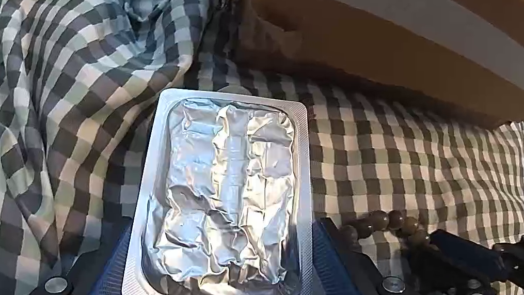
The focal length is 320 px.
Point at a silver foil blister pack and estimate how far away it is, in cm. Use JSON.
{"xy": [222, 235], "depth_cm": 10.5}
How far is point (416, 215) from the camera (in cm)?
16.1
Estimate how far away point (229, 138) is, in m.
0.122
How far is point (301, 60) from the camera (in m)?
0.179
